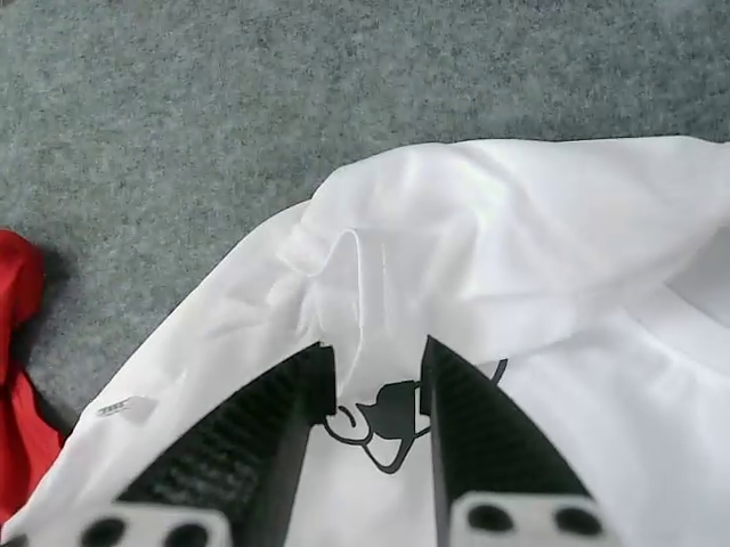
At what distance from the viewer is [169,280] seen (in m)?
0.287

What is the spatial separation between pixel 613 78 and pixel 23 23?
34.2 cm

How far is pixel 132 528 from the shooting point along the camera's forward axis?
71 millimetres

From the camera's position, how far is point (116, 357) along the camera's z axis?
299mm

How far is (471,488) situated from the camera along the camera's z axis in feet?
0.267

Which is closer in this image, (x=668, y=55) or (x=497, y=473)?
(x=497, y=473)

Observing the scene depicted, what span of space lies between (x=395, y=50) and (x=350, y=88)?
0.087ft

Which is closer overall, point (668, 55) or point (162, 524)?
point (162, 524)

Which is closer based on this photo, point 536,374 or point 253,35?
point 536,374

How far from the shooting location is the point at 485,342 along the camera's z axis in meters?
0.161

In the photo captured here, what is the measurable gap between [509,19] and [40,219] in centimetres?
28.8

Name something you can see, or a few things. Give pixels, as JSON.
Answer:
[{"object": "white shirt", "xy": [548, 228]}]

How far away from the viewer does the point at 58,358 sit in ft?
1.033

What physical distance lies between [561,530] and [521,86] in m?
0.193

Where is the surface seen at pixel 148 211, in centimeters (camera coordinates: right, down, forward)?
(-11.8, -3.2, 29.3)

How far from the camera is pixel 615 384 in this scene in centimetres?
16.3

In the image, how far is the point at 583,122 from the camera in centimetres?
21.3

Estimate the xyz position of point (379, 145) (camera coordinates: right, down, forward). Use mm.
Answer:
(10, -58, 245)
